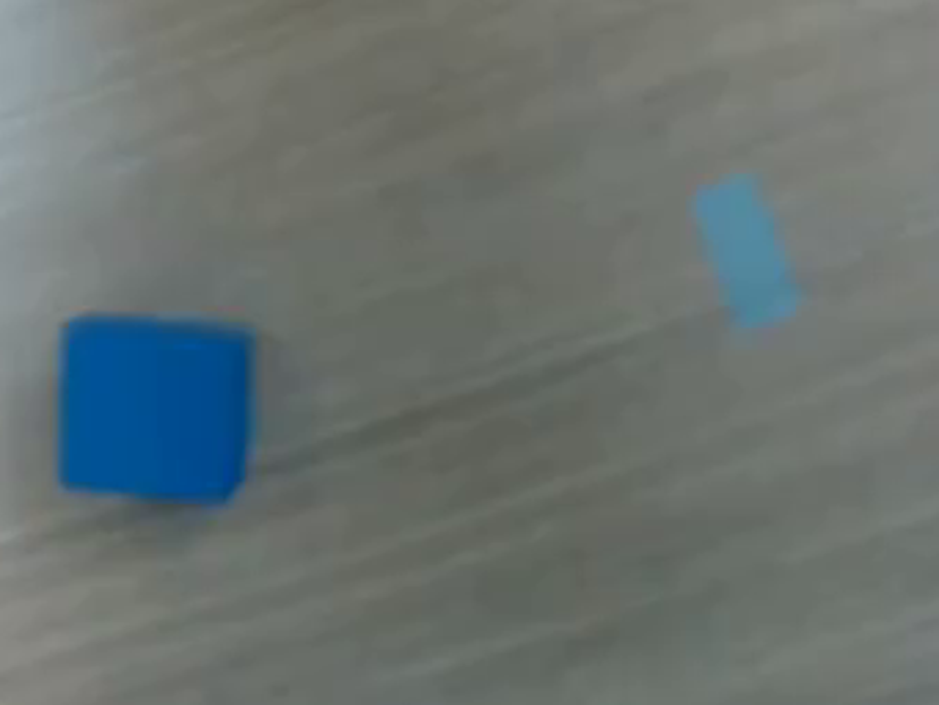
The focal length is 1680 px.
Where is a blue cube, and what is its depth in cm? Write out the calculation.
Location: (155, 392)
Endpoints: (62, 403), (249, 415)
Size in pixels = √((249 - 62)² + (415 - 403)²) = 187 px
Physical size ≈ 2.8 cm
Distance = focal length · physical size / size in pixels = 1680 · 2.8 / 187 = 25.2 cm
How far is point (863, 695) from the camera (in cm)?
28.8
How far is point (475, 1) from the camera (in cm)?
25.8
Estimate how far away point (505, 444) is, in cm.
27.6
